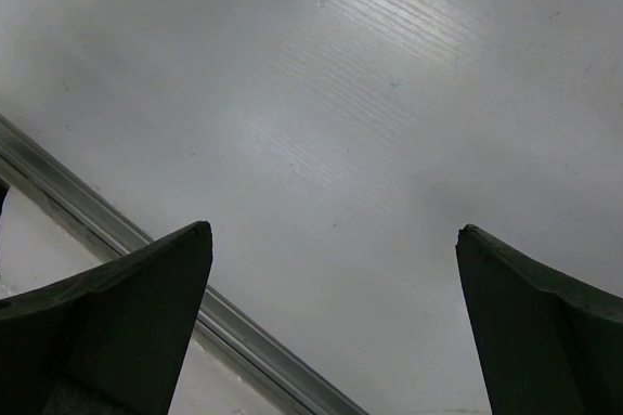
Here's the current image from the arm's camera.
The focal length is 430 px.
> Tell me how far the end effector's fingertips are from the metal rail at pixel (316, 409). (Unit: centimeters) Leave out the unit.
32.2
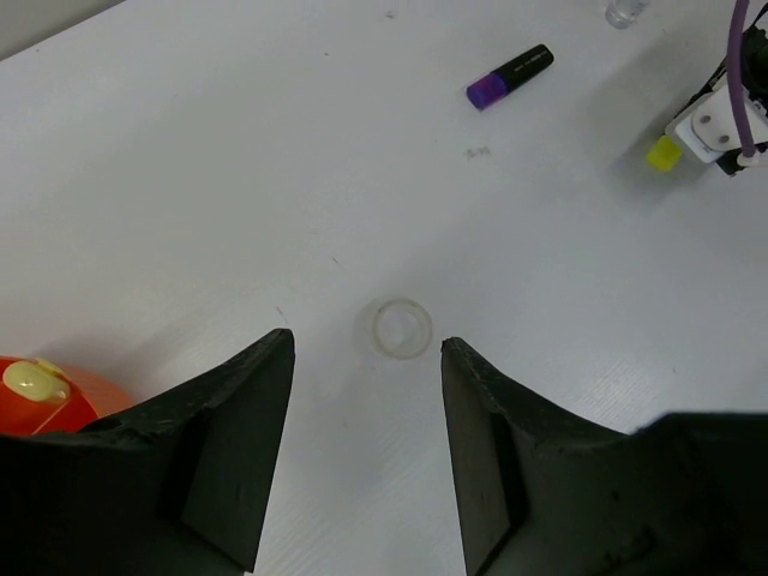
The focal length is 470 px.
> Tell me how far the end effector's fingertips are from the purple marker at pixel (516, 72). (Unit: centimeters) Leave out the unit.
41.2
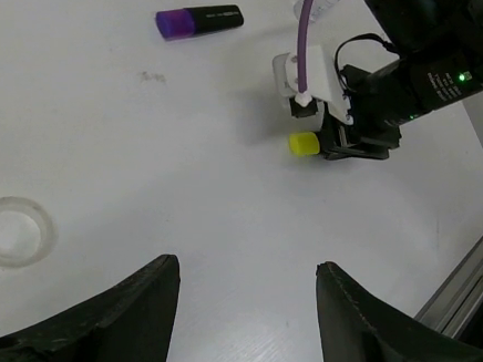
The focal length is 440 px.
> Tell me how far the end effector's fingertips are from the purple marker at pixel (180, 23). (Unit: centimeters) Leave out the unit.
35.1
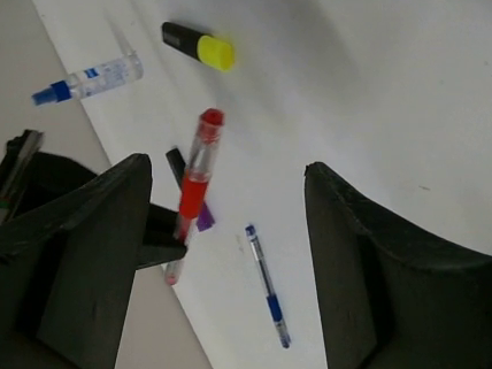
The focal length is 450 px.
> Tell me how far the end effector's fingertips are from the red pen at pixel (199, 171). (Unit: centimeters) Leave out the unit.
3.0
